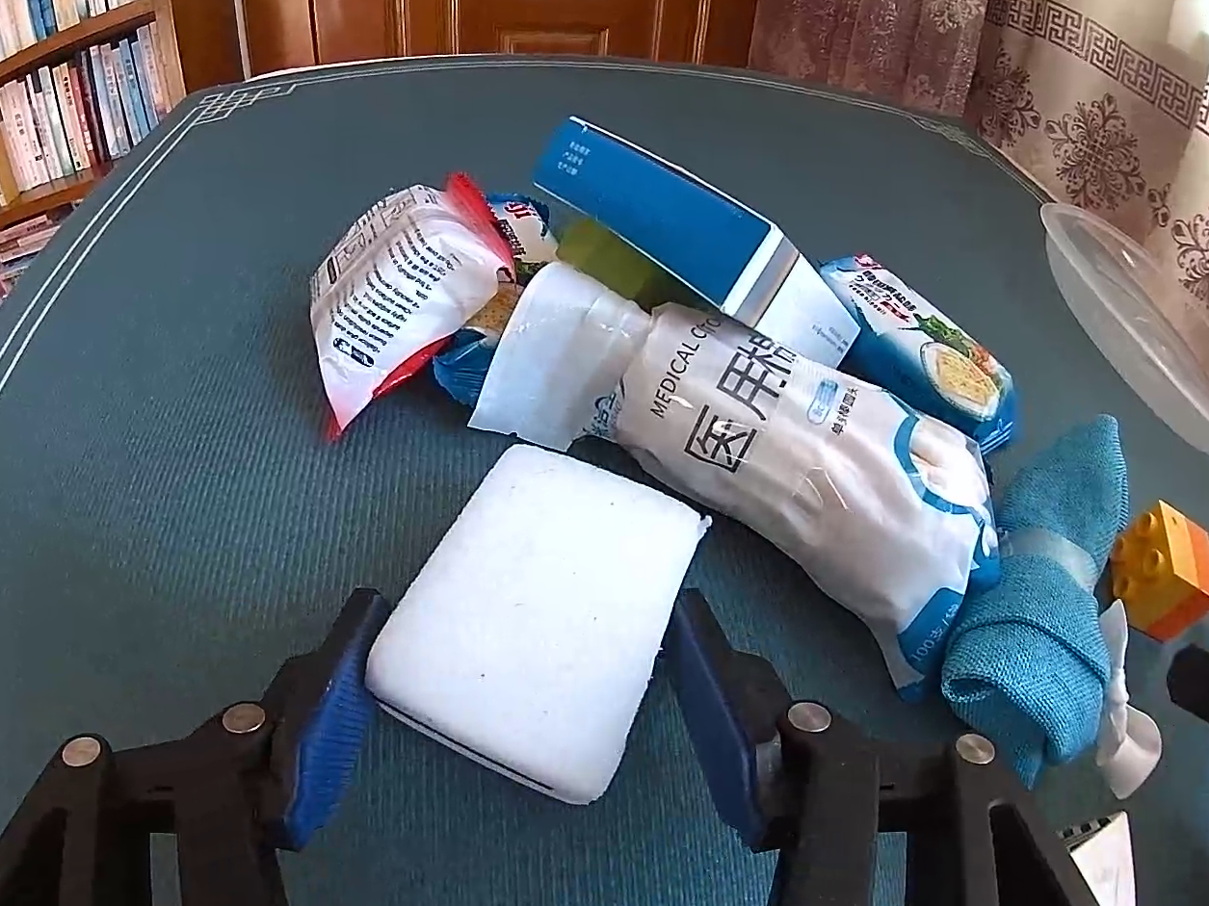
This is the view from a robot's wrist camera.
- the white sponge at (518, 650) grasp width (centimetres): 4.3
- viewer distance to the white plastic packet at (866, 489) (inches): 4.1
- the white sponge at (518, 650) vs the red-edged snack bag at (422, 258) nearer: white sponge
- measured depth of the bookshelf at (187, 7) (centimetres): 53.3
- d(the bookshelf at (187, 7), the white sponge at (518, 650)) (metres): 0.894
